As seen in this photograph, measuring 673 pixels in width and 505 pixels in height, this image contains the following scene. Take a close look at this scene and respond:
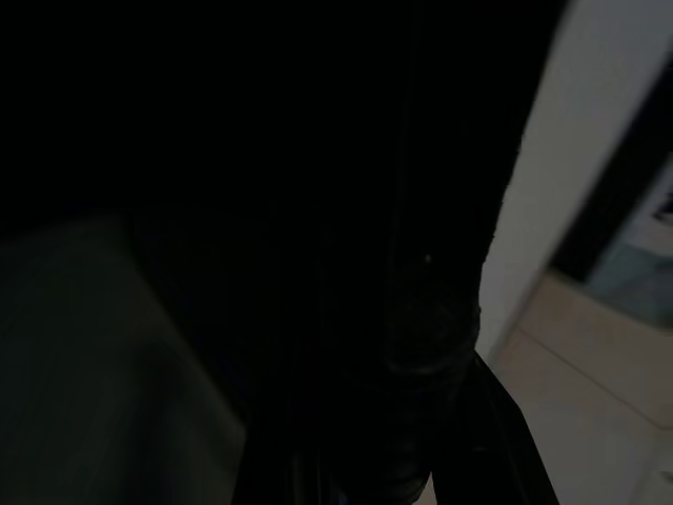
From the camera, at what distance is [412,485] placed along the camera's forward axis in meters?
0.074

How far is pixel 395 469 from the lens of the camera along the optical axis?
71 millimetres

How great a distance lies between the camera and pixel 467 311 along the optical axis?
5.8 cm

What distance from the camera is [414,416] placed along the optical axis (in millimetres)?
66

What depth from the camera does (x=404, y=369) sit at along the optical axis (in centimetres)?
6.2

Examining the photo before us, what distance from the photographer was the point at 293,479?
0.211 feet

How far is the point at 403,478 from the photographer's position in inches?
2.84
